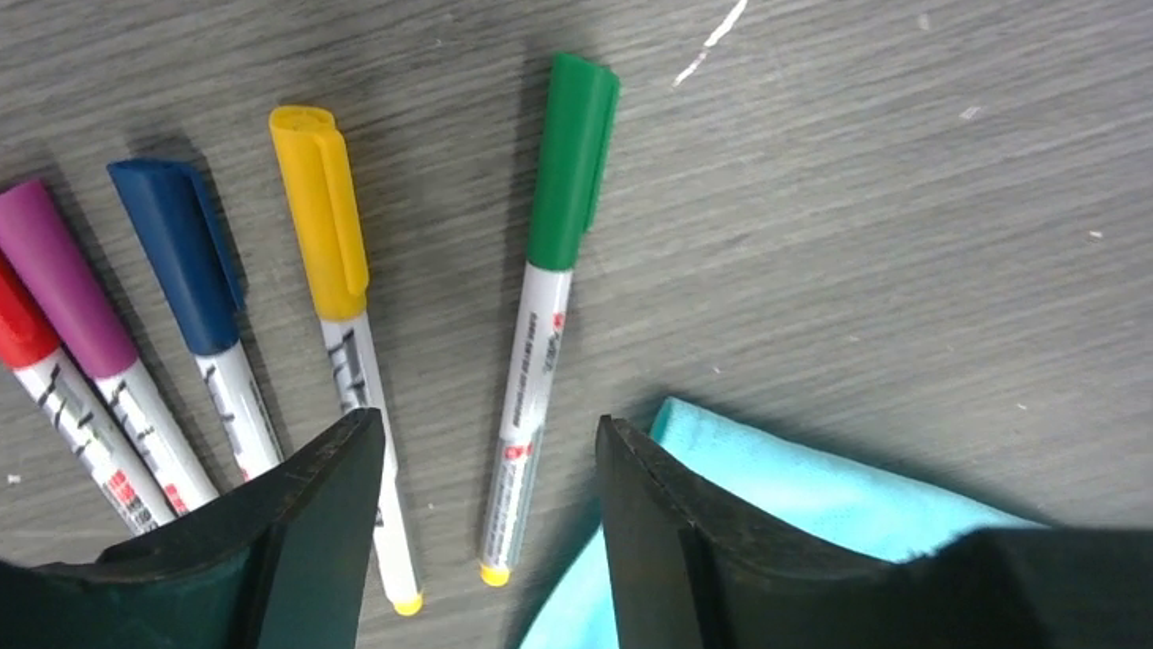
To crop the green cap seen at [582, 95] out of this picture while leaving the yellow-capped pen seen at [307, 139] in, which edge, right or left, should the crop come from?
=> right
Suppose the yellow-capped pen seen at [307, 139] and the green cap seen at [582, 95] swapped spots. In the image, which side of the yellow-capped pen seen at [307, 139] would the green cap seen at [582, 95] then be on: right or left?
=> left
If a hook dragged the white pen seen at [158, 185] horizontally until it lined up with the picture's centre, would it move right or left?
=> right
